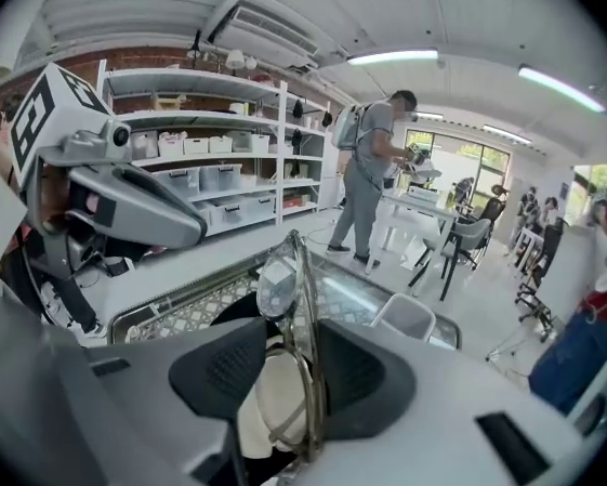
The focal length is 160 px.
[request] What's the depth to the spot at pixel (331, 194)? (Unit: feet)
[reply] 10.5
[request] In this picture, how far from the camera is the spot at pixel (254, 153)? (Unit: feet)
[reply] 5.5
[request] Estimate how far from the lens the spot at pixel (347, 297) is. (Unit: feet)
[reply] 1.3
[request] If I drew a straight line from the spot at pixel (341, 230) to the spot at pixel (331, 194), how long would it be? (Unit: feet)
[reply] 5.9
[request] For the spot at pixel (330, 121) and the spot at pixel (341, 230), whose distance to the camera is larger?
[reply] spot at pixel (330, 121)
[request] Could you estimate how far the spot at pixel (364, 201) is from the camera? (Unit: feet)
[reply] 4.2
[request] Distance from the spot at pixel (347, 297) to the spot at pixel (145, 199)? (Unit: feet)
[reply] 1.4
[request] More than 0.18 feet between the camera and the spot at pixel (145, 199)?
[reply] Yes.
